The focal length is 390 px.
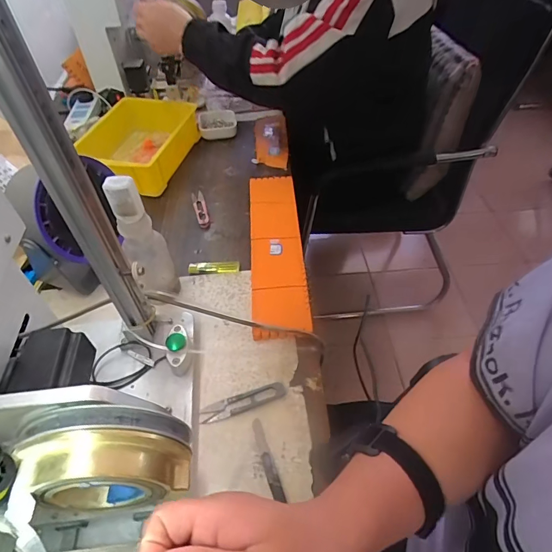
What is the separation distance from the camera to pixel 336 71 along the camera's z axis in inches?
26.28

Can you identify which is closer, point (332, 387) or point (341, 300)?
point (332, 387)

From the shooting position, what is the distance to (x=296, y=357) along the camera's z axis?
0.504 meters

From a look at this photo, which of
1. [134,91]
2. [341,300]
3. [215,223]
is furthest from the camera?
[341,300]

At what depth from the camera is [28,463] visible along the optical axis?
25.8cm

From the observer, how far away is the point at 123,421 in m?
0.259

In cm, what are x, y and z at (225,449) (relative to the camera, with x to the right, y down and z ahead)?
(-5.7, 19.3, 43.5)

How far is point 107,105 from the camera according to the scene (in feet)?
2.737

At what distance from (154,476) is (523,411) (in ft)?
0.943

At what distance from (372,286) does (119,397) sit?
1234 millimetres

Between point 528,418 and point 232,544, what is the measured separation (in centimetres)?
24.8

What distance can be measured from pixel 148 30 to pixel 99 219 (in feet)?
1.723

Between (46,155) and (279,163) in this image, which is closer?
(46,155)

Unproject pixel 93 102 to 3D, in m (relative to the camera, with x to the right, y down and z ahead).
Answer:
(-0.395, -0.376, 0.847)

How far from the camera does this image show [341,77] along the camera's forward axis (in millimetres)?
695

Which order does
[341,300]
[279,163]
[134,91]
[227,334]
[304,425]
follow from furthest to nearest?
[341,300] > [134,91] > [279,163] > [227,334] > [304,425]

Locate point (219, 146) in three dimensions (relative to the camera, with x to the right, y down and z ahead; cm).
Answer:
(-11.7, -26.9, 81.3)

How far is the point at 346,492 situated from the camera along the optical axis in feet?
0.986

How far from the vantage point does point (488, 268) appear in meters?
1.419

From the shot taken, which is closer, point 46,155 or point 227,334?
point 46,155

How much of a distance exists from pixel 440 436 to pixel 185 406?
0.889 ft

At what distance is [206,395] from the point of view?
18.90 inches

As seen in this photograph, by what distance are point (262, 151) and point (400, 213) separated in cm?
44.3
